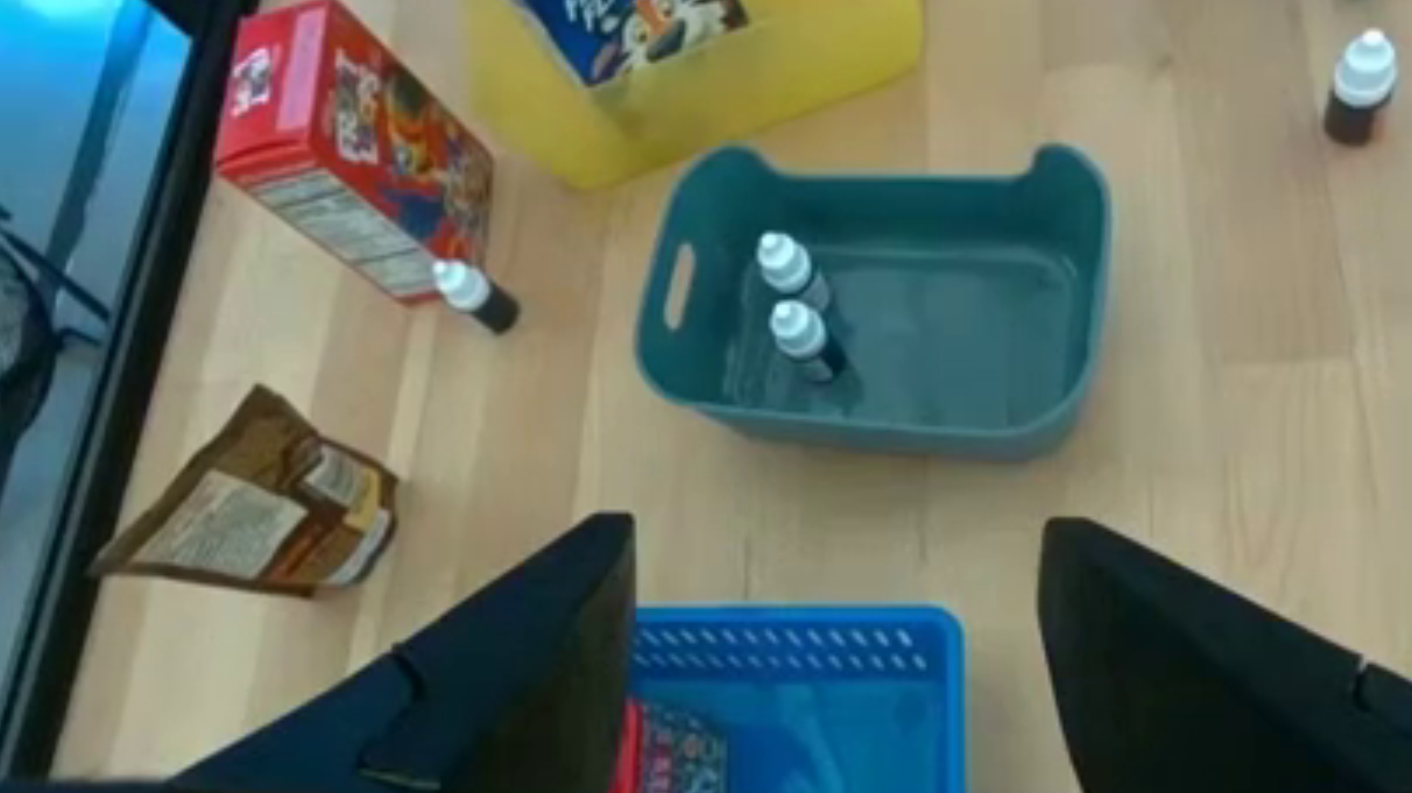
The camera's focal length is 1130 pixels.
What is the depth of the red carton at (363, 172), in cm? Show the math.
Real span ≈ 11.3 cm
Endpoints: (237, 47), (448, 257)
Apparent span = √((448 − 237)² + (257 − 47)²) = 298 px
Distance from the camera = focal length × real span / apparent span = 1130 × 11.3 / 298 = 42.8 cm
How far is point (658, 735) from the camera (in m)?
0.333
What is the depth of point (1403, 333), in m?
0.367
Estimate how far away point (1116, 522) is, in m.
0.375
